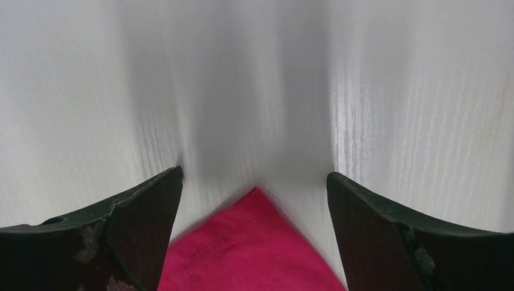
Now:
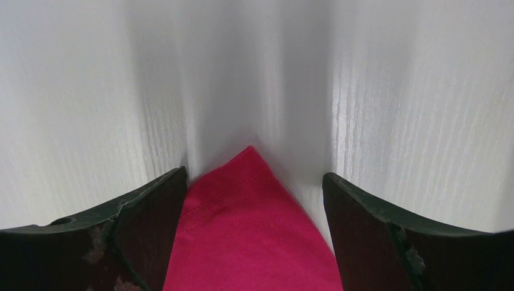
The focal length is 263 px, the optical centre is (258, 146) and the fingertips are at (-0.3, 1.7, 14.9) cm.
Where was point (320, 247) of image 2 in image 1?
[328, 276]
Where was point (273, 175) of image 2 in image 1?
[279, 215]
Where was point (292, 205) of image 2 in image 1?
[300, 240]
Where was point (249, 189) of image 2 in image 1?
[257, 227]
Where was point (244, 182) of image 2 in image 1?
[252, 221]
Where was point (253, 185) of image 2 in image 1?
[260, 223]
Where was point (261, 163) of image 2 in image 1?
[267, 204]
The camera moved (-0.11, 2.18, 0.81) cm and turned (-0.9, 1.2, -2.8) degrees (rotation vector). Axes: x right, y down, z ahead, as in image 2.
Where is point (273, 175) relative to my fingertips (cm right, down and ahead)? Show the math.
In image 1: (279, 215)
Lens distortion: small
Without the rotation = (279, 215) rotated by (0.9, -1.2, 2.8) degrees = (270, 211)
Parallax in y = 211 − 175 = 36 px
Pixels from centre = 211 − 146 = 65 px
Depth = (focal length × move down − pixels from centre × move ahead) ÷ parallax = (263 × 2.18 − 65 × 0.81) ÷ 36 = (573.34 − 52.65) ÷ 36 = 520.69 ÷ 36 = 14.5 cm
Right of the camera = (x − centre x) × depth ÷ focal length = (273 − 258) × 14.5 ÷ 263 = 0.8 cm
Down from the camera = (y − centre y) × depth ÷ focal length = (175 − 146) × 14.5 ÷ 263 = 1.6 cm
From the fingertips = (right, down, depth) − fingertips = (0.8, 1.6, 14.5) − (-0.3, 1.7, 14.9) = (1.1, -0.1, -0.4) cm
Between the fingers? yes
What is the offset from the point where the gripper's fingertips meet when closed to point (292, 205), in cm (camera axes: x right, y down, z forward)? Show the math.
In image 1: (300, 240)
Lens distortion: small
Without the rotation = (300, 240) rotated by (0.9, -1.2, 2.8) degrees = (290, 237)
Parallax in y = 237 − 205 = 32 px
Pixels from centre = 237 − 146 = 91 px
Depth = (focal length × move down − pixels from centre × move ahead) ÷ parallax = (263 × 2.18 − 91 × 0.81) ÷ 32 = (573.34 − 73.71) ÷ 32 = 499.63 ÷ 32 = 15.6 cm
Right of the camera = (x − centre x) × depth ÷ focal length = (292 − 258) × 15.6 ÷ 263 = 2.0 cm
Down from the camera = (y − centre y) × depth ÷ focal length = (205 − 146) × 15.6 ÷ 263 = 3.5 cm
From the fingertips = (right, down, depth) − fingertips = (2.0, 3.5, 15.6) − (-0.3, 1.7, 14.9) = (2.3, 1.8, 0.7) cm
Between the fingers? maybe
